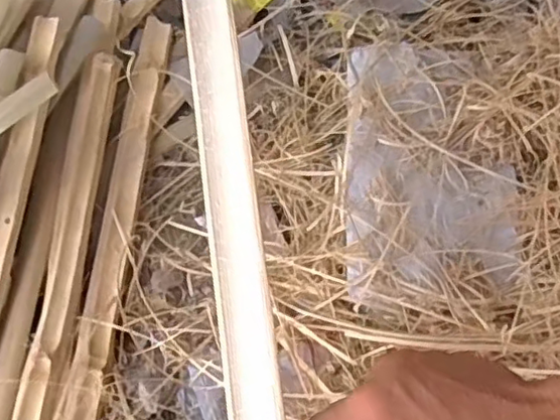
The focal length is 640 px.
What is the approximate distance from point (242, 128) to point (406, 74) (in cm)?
46.6

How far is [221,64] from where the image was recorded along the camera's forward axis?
37.4 centimetres

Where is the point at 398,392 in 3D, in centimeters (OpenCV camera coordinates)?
(5.7, 8.8, 30.8)

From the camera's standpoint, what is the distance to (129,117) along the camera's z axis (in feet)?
2.84

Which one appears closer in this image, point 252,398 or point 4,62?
point 252,398

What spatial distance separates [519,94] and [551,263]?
0.21 meters

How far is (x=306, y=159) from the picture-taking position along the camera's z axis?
2.748 feet

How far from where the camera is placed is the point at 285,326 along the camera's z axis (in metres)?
0.72

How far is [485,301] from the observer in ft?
2.23

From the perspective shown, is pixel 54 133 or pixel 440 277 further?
pixel 54 133

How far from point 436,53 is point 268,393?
621mm

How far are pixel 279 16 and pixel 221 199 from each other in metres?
0.68

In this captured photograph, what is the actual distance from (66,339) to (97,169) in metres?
0.22

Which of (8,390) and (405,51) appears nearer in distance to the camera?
(8,390)

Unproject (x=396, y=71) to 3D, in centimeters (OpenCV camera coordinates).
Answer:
(14.5, -17.3, 79.6)

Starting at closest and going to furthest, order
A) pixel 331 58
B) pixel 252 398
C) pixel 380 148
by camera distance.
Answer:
pixel 252 398
pixel 380 148
pixel 331 58

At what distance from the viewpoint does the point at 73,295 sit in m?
0.76

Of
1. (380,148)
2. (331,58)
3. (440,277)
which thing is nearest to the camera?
(440,277)

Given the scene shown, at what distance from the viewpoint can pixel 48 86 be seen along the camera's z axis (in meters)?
0.69

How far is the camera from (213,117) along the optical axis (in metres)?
0.37

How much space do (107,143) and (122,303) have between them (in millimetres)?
214

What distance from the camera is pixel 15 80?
778 millimetres

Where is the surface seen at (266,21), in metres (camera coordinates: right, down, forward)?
(-0.020, -0.280, 0.953)
